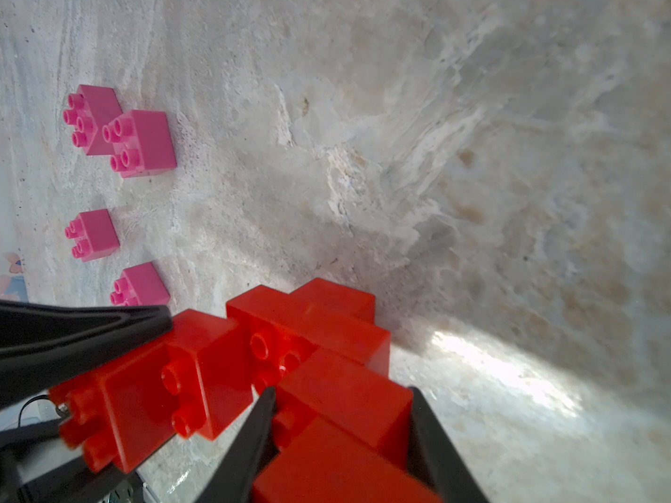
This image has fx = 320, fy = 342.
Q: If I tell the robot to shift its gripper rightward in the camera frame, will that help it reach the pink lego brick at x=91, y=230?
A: No
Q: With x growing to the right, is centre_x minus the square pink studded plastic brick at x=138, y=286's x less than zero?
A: No
